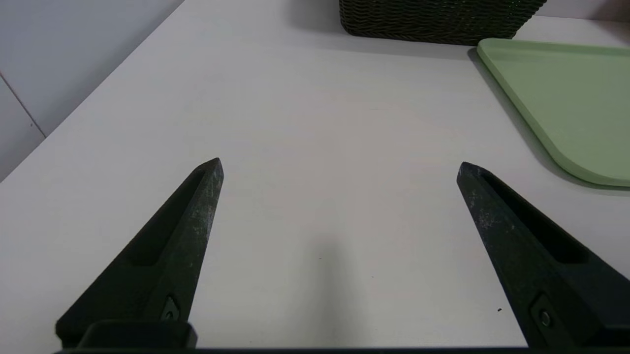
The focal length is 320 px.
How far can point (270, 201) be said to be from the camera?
8.86 inches

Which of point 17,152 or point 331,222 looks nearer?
point 331,222

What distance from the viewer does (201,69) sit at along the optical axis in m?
0.351

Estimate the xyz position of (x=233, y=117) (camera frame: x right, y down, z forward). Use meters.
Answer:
(-0.075, -0.057, 0.292)

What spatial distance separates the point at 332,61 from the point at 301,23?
0.122 m

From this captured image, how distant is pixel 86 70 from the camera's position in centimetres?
31.9

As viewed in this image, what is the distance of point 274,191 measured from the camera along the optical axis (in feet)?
0.761

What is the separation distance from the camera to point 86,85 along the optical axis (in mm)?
322

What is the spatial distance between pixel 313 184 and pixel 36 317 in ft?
0.576

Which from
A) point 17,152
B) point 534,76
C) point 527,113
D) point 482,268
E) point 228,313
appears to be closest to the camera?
point 228,313

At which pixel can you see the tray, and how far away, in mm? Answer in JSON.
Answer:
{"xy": [566, 98], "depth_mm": 349}

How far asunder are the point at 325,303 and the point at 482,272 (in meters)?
0.100

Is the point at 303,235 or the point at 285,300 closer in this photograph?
the point at 285,300

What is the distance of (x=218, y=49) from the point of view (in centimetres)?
38.6

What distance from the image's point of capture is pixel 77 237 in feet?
0.644

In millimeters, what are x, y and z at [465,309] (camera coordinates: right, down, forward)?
(85, 74, 178)

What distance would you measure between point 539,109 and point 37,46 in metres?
0.471

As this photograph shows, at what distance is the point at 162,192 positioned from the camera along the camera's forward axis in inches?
8.84
